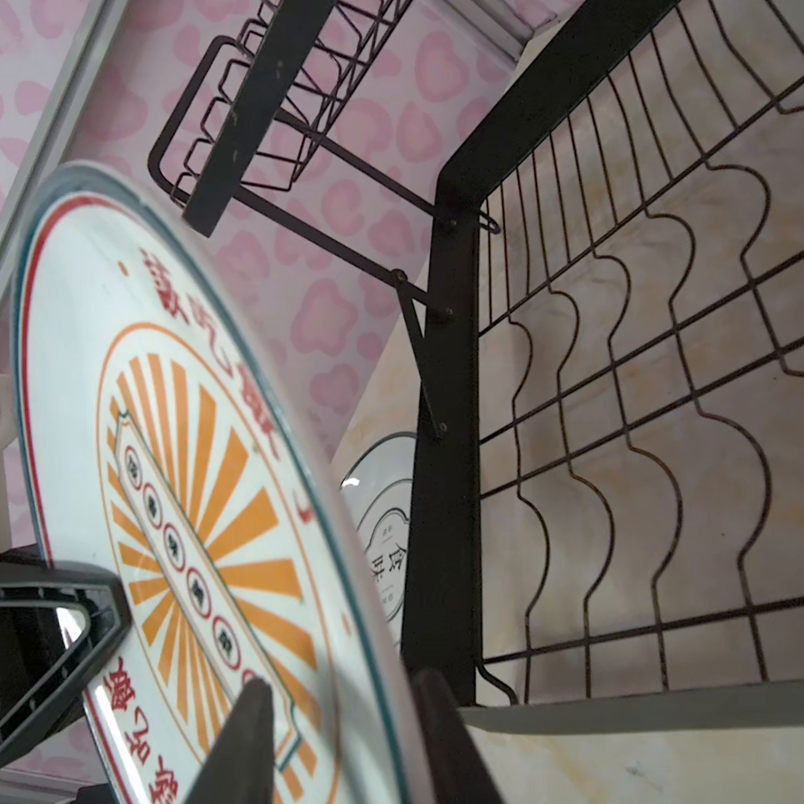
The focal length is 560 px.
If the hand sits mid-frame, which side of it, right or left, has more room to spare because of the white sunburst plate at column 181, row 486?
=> Right.
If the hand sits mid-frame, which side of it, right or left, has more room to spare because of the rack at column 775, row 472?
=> Left.
